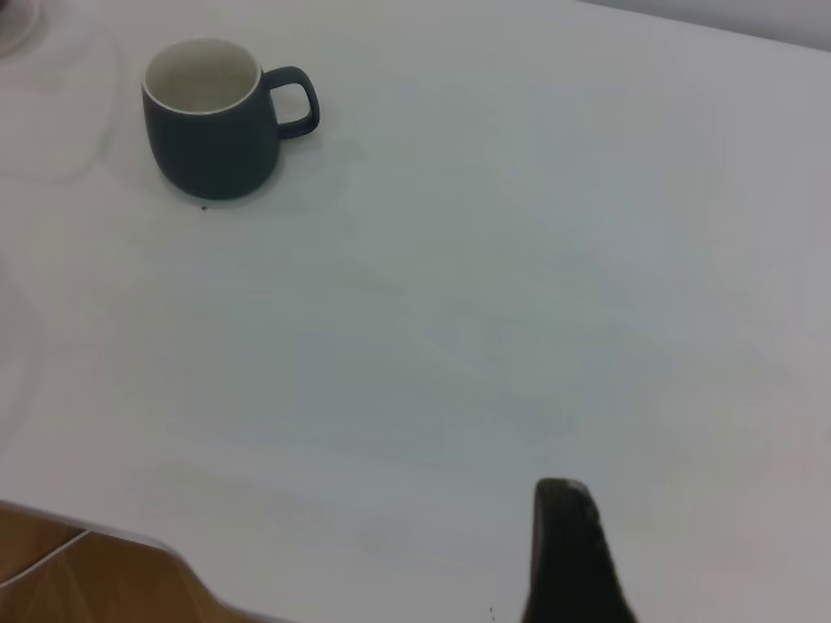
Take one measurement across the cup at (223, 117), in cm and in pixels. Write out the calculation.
Actual size: about 11.1 cm
Edges: (193, 195), (249, 52)
Size in pixels = sqrt((249 - 193)^2 + (195 - 52)^2) = 154 px
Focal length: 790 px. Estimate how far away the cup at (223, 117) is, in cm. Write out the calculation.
Distance = focal length * actual size / size in pixels = 790 * 11.1 / 154 = 56.9 cm
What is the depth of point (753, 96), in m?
0.674
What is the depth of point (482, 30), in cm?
70.5
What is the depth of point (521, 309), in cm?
55.5
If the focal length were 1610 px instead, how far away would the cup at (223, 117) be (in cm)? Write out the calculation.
Distance = focal length * actual size / size in pixels = 1610 * 11.1 / 154 = 116.0 cm
